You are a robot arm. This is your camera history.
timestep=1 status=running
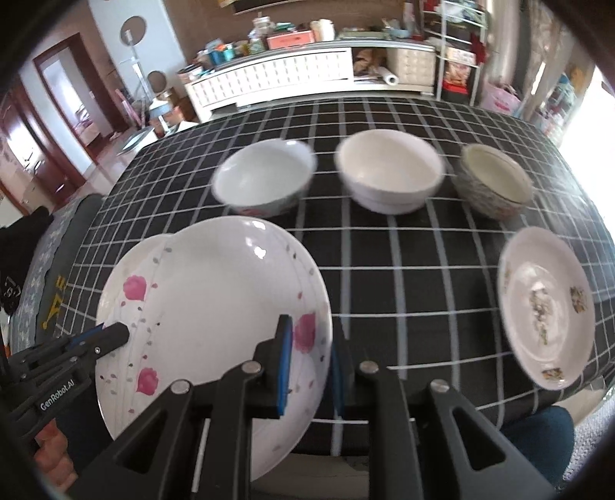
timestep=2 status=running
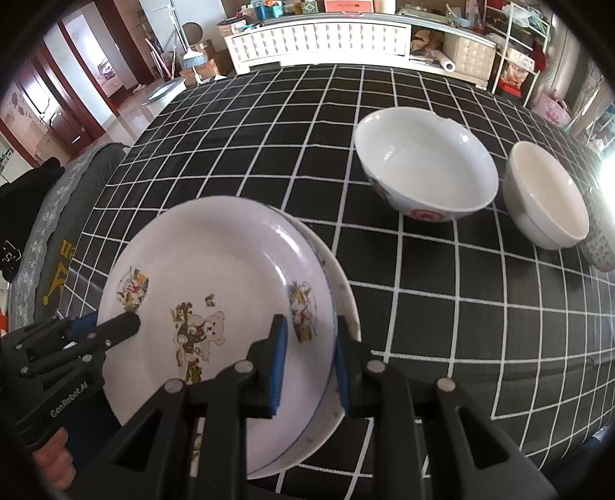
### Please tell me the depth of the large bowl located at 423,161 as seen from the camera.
17.5 cm.

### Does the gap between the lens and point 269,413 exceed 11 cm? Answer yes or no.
No.

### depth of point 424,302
15.4 cm.

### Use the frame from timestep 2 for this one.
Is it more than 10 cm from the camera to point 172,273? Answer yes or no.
Yes.

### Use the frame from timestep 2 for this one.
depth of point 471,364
13.0 cm.

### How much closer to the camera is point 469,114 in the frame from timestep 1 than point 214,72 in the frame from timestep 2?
83.3 cm.

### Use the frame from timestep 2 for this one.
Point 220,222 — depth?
14.4 cm.

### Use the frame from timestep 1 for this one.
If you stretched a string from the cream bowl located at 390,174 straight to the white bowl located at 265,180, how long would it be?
15.0 cm.

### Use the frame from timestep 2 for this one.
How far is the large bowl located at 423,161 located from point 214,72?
180.0 cm.

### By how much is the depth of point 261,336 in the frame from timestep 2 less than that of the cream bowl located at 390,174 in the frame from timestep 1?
11.8 cm.

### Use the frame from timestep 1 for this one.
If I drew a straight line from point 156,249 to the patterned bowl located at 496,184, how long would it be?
38.0 cm.

